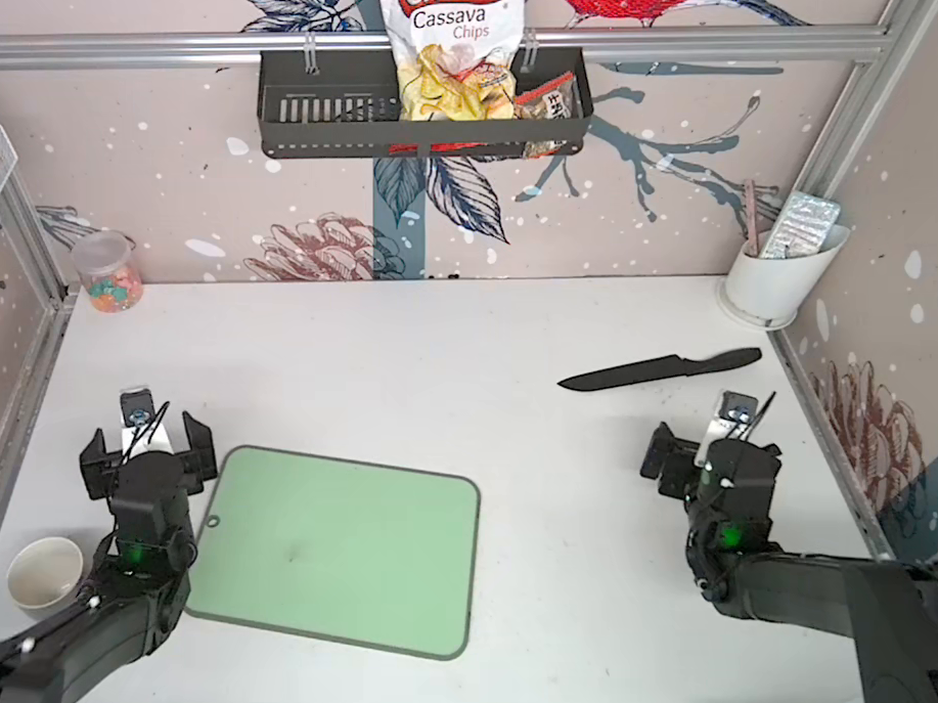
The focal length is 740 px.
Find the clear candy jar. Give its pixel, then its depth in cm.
(112, 278), 118.3 cm
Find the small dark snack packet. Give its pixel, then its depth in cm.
(555, 100), 86.9 cm
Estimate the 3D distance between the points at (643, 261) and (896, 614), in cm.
84.7
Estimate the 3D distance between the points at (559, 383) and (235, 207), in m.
0.567
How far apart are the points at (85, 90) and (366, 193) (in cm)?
42.8
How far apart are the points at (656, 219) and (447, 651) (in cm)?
76.1
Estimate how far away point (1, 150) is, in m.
0.919
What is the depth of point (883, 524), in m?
0.990
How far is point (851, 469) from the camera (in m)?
1.050
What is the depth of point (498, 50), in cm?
86.7
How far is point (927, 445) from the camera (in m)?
0.911
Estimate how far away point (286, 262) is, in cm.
125.3
